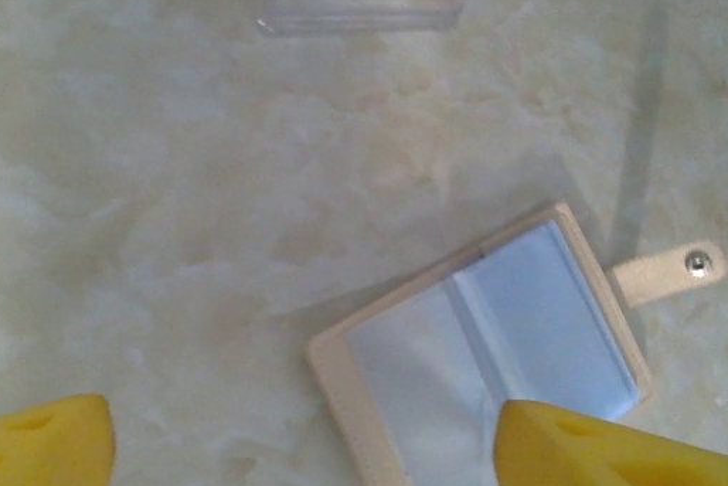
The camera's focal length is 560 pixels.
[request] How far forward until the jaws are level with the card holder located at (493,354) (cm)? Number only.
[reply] 12.4
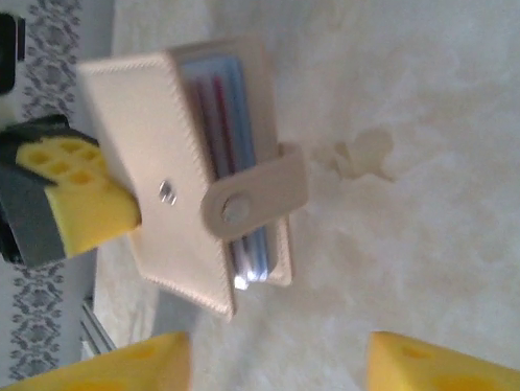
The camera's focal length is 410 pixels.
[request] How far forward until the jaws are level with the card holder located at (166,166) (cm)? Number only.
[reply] 7.3
